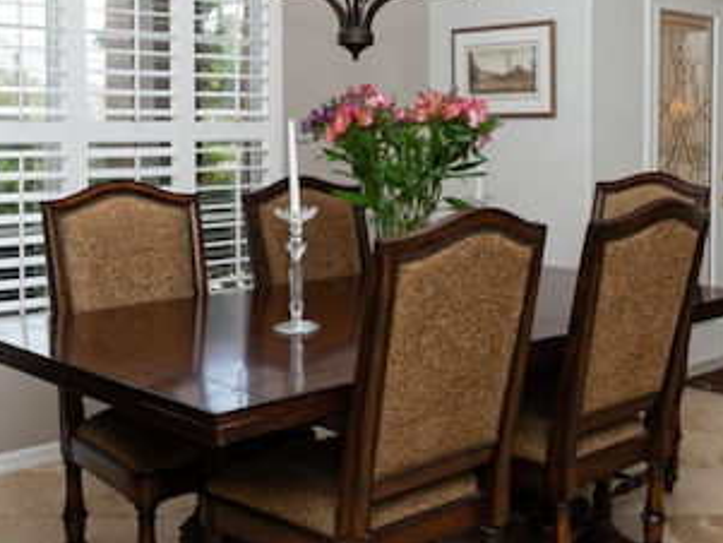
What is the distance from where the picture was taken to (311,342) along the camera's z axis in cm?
257

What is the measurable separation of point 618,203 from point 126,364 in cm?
177

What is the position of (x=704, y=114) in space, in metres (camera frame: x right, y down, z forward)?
(1.68, -0.77, 5.12)

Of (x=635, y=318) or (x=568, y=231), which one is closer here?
(x=635, y=318)

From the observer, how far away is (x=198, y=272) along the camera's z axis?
324 cm

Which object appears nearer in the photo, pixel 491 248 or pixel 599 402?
pixel 491 248

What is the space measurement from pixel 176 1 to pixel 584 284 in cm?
238

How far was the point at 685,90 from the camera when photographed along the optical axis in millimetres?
4986

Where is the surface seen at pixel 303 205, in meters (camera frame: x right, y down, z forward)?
(-0.19, -0.22, 3.62)

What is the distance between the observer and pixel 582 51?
4394 mm

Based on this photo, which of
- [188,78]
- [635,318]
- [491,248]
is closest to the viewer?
[491,248]

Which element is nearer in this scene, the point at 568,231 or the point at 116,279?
the point at 116,279

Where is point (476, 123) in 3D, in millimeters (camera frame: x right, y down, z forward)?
(295, -377, 2728)

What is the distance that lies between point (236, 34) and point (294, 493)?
2585 mm

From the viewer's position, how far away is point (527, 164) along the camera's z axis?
469cm

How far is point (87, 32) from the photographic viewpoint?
3.97 metres

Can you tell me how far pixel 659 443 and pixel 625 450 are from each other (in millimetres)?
133

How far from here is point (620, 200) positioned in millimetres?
3483

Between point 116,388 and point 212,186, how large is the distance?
7.34 feet

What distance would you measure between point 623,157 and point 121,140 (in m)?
2.09

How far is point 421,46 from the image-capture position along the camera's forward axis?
198 inches

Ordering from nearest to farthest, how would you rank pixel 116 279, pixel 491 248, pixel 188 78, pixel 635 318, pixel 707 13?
pixel 491 248 < pixel 635 318 < pixel 116 279 < pixel 188 78 < pixel 707 13

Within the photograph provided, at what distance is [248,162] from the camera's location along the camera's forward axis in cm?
451
